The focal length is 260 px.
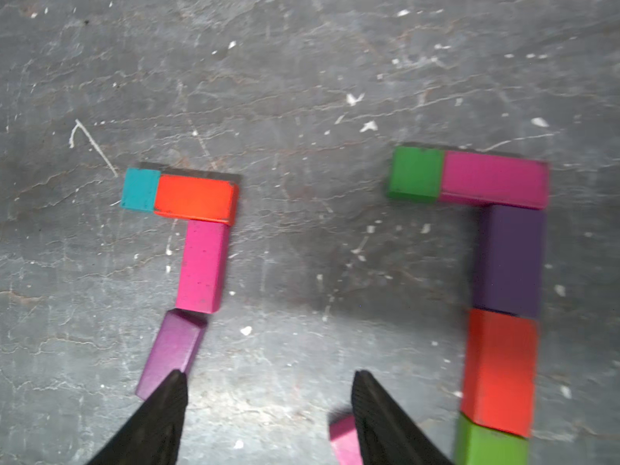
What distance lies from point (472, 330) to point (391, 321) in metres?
0.048

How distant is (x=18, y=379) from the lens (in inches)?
7.21

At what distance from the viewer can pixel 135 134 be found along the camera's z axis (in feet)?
0.671

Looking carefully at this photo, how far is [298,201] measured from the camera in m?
0.197

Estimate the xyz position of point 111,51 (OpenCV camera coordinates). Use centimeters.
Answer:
(-18.1, -15.4, 21.3)

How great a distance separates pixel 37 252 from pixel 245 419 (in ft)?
0.721

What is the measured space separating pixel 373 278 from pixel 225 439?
0.491 feet

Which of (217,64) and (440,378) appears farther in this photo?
(217,64)

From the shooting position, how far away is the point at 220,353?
0.185 meters

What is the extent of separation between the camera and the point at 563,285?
0.618ft

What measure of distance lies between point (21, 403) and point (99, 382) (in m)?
0.073

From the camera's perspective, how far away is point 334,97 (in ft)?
0.671

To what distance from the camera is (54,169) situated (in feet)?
0.664

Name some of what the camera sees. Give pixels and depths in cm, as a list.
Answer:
- dark purple block [509,260]: 17.6 cm
- small loose pink block [343,443]: 16.5 cm
- light green block [491,446]: 16.5 cm
- pink top block [493,179]: 18.1 cm

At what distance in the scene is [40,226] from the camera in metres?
0.197

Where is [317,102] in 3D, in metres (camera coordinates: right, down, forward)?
(0.004, -0.094, 0.204)
